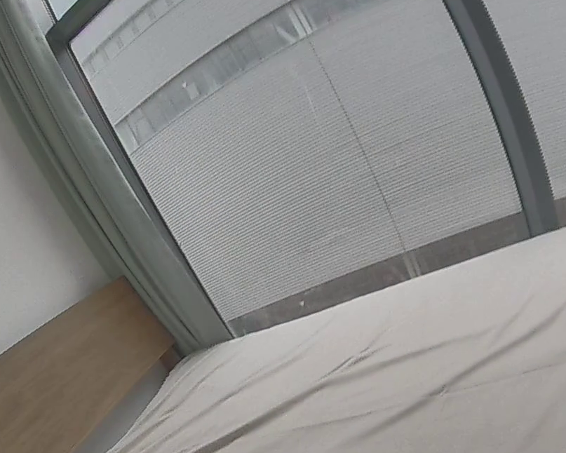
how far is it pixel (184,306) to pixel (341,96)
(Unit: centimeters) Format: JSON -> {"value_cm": 104.5}
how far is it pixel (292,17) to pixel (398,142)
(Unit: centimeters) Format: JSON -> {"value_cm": 60.2}
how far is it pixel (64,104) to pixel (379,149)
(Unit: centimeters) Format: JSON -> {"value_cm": 125.3}
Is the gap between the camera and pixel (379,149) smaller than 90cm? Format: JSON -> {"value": false}
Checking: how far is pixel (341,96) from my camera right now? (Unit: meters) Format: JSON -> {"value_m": 1.361}
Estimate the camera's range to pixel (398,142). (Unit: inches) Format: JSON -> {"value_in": 52.6}
